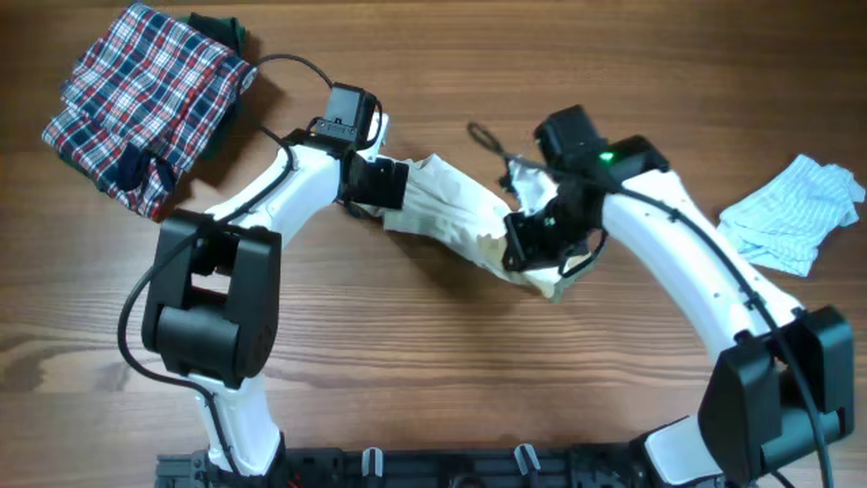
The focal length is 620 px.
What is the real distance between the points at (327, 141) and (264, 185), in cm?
12.5
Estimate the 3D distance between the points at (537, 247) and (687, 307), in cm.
23.8
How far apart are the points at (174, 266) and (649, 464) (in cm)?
53.7
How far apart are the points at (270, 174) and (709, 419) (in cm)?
43.6
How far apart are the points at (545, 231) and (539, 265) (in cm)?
4.4
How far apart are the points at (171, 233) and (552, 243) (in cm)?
40.1
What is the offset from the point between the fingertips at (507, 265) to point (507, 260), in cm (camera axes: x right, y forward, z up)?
-0.1, -1.1, 0.6
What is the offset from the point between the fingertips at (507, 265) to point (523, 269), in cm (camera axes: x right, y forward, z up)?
0.7, -9.7, -0.1
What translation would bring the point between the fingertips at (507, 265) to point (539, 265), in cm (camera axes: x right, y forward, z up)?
2.6, -9.4, 0.3
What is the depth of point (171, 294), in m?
0.491
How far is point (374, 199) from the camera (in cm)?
84.8
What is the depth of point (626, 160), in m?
0.563
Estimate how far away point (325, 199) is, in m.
0.653
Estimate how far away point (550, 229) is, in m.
0.689
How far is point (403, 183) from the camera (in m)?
0.864
